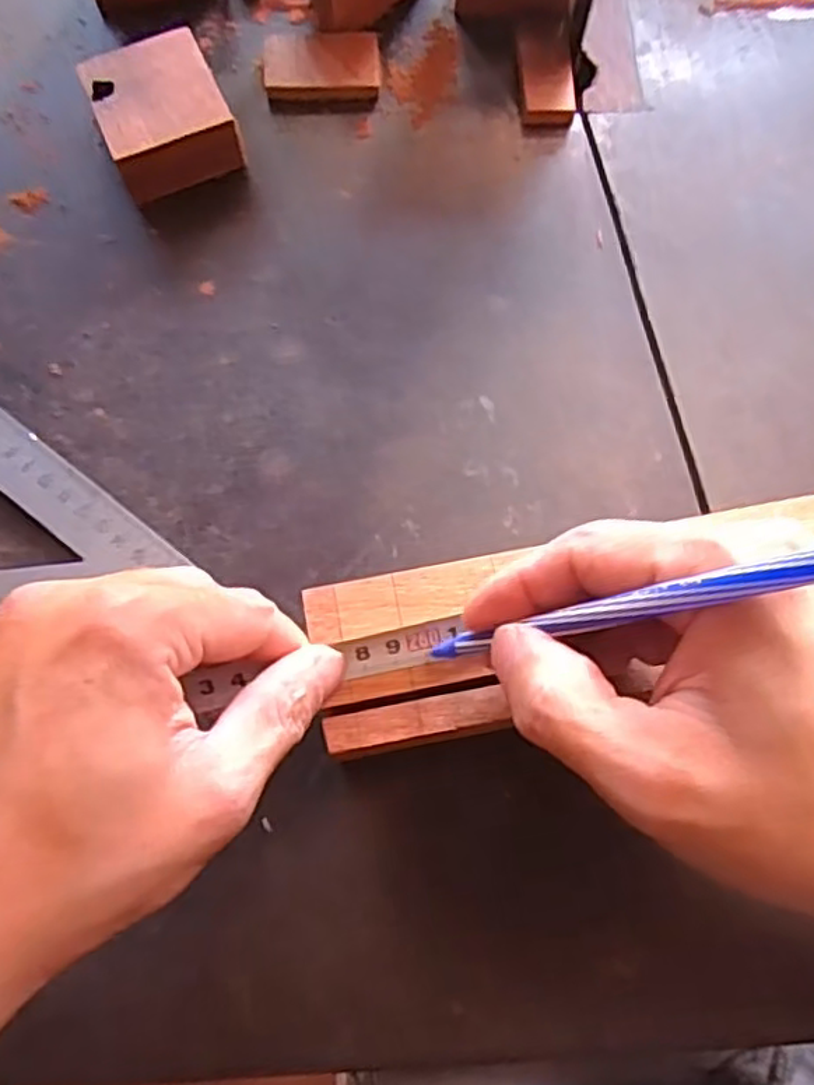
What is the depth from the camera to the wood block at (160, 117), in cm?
37.6
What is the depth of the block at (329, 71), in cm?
40.5
